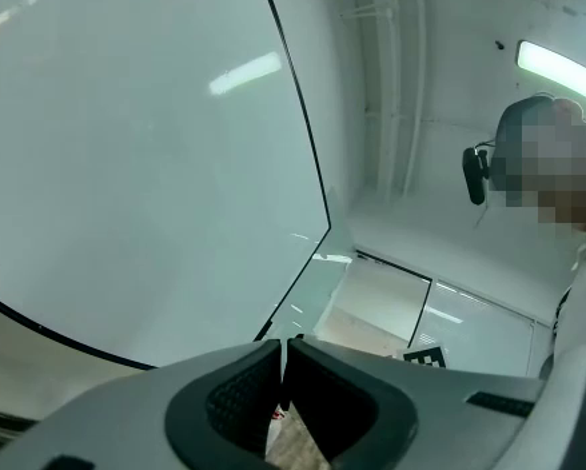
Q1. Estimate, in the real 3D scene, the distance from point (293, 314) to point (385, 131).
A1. The distance is about 2.09 m.

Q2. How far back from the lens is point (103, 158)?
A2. Its depth is about 0.25 m.

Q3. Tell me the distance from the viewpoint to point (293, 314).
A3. Looks like 1.46 m.

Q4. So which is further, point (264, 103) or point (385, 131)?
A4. The more distant is point (385, 131).

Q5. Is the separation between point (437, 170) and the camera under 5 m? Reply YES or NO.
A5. YES

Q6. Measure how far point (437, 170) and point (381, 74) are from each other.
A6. approx 1.32 m

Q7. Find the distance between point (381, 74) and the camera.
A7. About 1.57 m from the camera.

